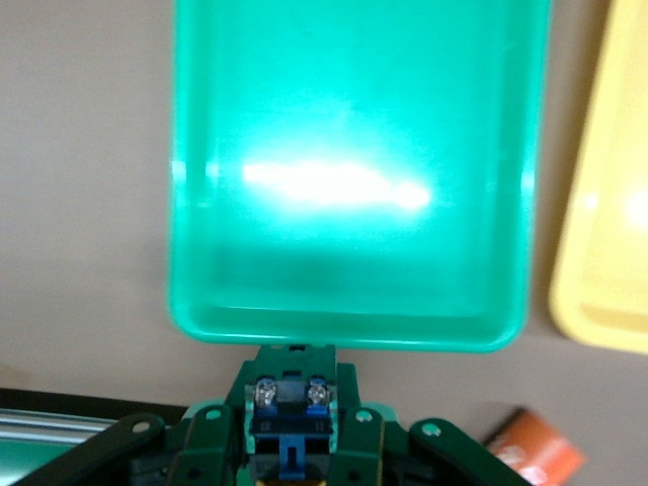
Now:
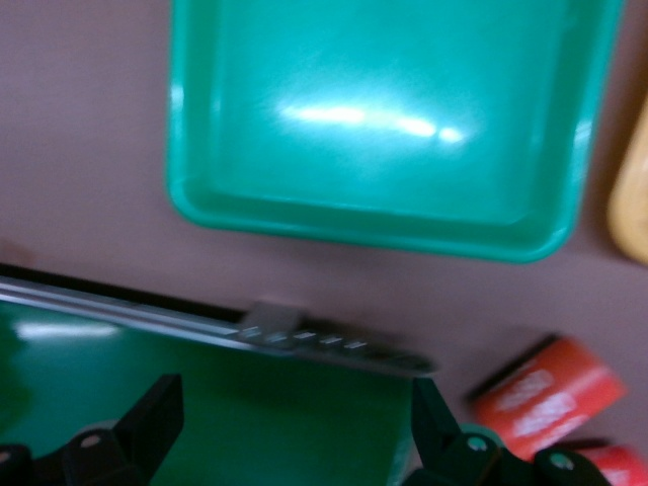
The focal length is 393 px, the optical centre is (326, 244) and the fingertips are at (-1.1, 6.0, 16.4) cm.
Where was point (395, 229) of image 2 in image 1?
[378, 331]
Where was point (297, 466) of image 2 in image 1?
out of view
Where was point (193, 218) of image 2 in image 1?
[195, 334]
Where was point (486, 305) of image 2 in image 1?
[460, 387]
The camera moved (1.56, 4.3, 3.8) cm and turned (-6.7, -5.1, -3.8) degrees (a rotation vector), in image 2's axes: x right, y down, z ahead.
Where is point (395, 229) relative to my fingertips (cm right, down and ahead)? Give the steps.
Match in image 1: (378, 331)
Lens distortion: small
Corrected for the turn = (378, 331) rotated by (6.7, 5.1, 3.8) degrees = (408, 289)
Shift in y = 289 - 229 = 60 px
Pixels from centre = 289 - 244 = 45 px
Depth = (focal length × move down - pixels from centre × move ahead) / shift = (393 × 4.3 - 45 × 3.8) / 60 = (1689.9 - 171) / 60 = 1518.9 / 60 = 25.3 cm
Right of the camera = (x - centre x) × depth / focal length = (395 - 326) × 25.3 / 393 = 4.4 cm
Down from the camera = (y - centre y) × depth / focal length = (229 - 244) × 25.3 / 393 = -1.0 cm
From the fingertips = (right, down, depth) - fingertips = (4.4, -1.0, 25.3) - (-1.1, 6.0, 16.4) = (5.5, -7.0, 8.9) cm
Between the fingers? no
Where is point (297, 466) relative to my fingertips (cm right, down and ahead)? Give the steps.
Match in image 1: out of view, so can't triangulate
Estimated depth ≈ 22.7 cm
Right of the camera = (x - centre x) × depth / focal length = (297 - 326) × 22.7 / 393 = -1.7 cm
Down from the camera = (y - centre y) × depth / focal length = (466 - 244) × 22.7 / 393 = 12.8 cm
From the fingertips = (right, down, depth) - fingertips = (-1.7, 12.8, 22.7) - (-1.1, 6.0, 16.4) = (-0.6, 6.8, 6.3) cm
Between the fingers? no
